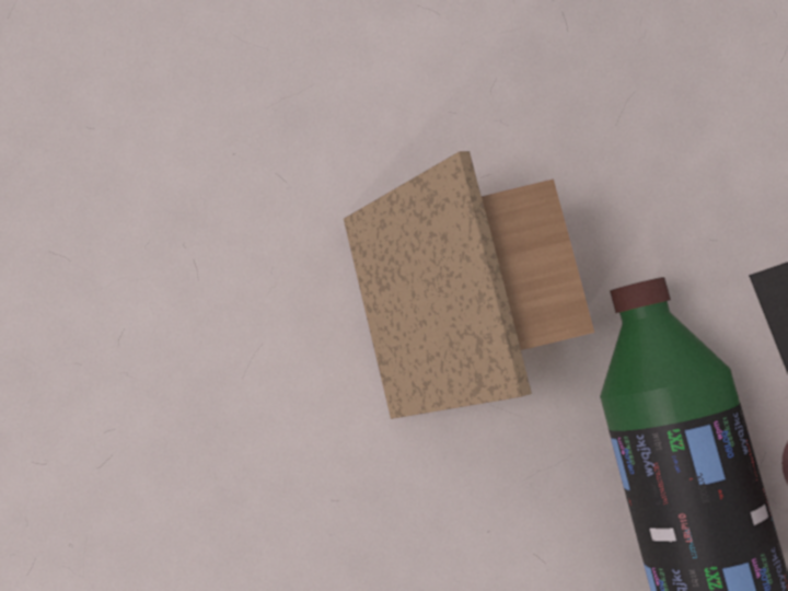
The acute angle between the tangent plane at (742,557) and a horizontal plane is 8 deg.
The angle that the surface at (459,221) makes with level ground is 53 deg.
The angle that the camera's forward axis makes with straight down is 6 deg.
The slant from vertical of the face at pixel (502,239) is 90 deg.
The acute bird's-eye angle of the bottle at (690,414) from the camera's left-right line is 77 deg.
